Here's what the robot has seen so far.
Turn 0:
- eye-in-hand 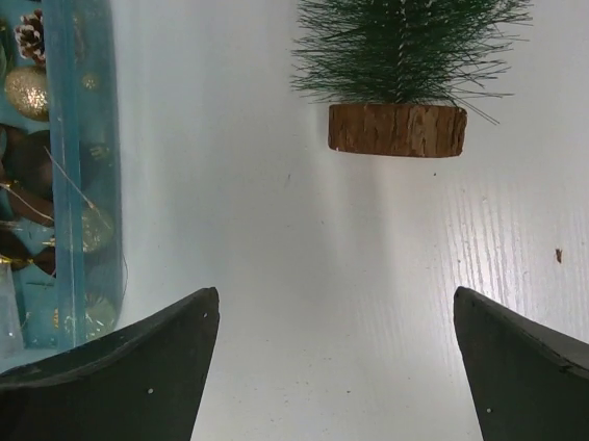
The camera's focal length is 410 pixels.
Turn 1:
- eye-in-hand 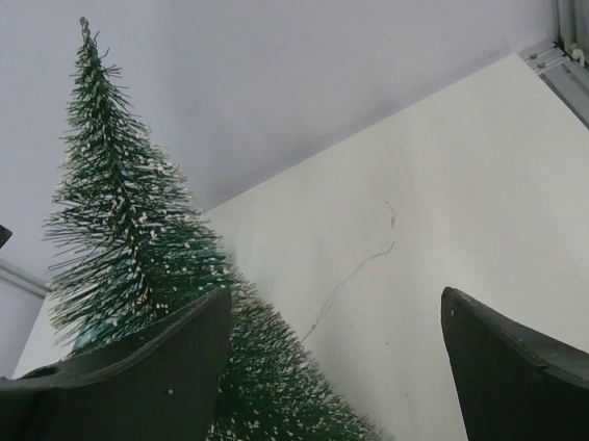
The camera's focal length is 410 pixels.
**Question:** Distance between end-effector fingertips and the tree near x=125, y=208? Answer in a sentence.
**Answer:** The tree near x=125, y=208 sits 8.7 centimeters from the gripper's fingertips.

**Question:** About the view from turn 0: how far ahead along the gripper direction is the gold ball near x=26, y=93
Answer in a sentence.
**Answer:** For the fingertips to be even with the gold ball near x=26, y=93, the arm must advance 18.7 centimeters.

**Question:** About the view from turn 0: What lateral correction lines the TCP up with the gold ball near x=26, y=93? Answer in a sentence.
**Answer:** For the fingers to line up with the gold ball near x=26, y=93, the hand should shift 22.0 centimeters left.

